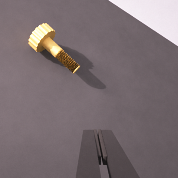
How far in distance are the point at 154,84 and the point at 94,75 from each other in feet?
0.473

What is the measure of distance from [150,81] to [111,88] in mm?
109

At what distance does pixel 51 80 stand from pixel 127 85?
0.140 meters

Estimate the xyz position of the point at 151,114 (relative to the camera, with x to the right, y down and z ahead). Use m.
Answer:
(0.112, 0.046, 0.261)

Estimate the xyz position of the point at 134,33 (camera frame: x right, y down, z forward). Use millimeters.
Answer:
(111, -137, 354)

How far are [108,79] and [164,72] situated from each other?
174mm

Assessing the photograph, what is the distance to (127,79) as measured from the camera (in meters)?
0.270

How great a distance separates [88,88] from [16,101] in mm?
103

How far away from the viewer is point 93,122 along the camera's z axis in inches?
7.83

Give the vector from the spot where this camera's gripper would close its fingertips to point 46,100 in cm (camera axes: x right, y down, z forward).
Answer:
(-6.0, -1.4, 8.4)

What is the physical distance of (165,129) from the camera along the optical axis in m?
0.263

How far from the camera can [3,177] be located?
129mm

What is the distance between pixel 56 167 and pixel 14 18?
215mm

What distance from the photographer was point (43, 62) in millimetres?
200

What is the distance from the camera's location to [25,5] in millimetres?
228

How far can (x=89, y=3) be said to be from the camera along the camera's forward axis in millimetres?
316

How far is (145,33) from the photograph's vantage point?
0.378m

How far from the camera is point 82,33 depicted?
264 millimetres

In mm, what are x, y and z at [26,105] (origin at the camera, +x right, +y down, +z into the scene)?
(-75, 19, 165)
